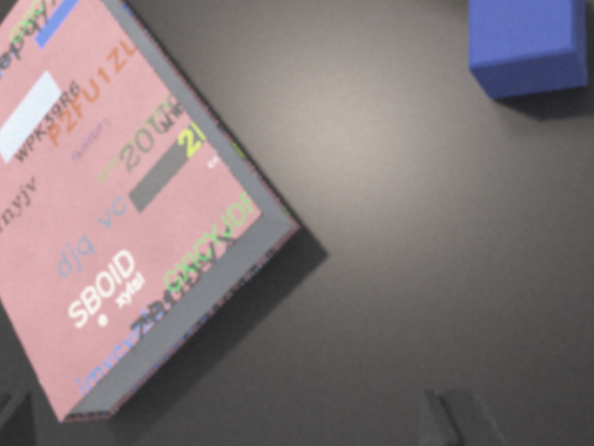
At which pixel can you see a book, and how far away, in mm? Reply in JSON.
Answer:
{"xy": [97, 190], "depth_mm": 272}

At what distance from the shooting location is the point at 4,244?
0.294 m

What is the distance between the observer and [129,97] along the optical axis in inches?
10.73

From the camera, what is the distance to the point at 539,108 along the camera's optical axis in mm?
224

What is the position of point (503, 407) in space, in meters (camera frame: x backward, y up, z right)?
(-0.213, -0.057, 0.064)

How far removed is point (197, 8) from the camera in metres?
0.301

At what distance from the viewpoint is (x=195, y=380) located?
268 millimetres

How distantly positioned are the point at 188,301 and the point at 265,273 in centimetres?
3.1

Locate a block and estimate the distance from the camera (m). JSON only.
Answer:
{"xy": [528, 27], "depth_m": 0.200}

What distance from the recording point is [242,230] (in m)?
0.236

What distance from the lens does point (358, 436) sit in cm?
23.3

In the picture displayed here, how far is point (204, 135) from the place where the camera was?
260 mm

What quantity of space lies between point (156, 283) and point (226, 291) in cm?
3.0

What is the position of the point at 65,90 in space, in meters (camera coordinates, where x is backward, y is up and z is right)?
(-0.292, 0.057, -0.100)
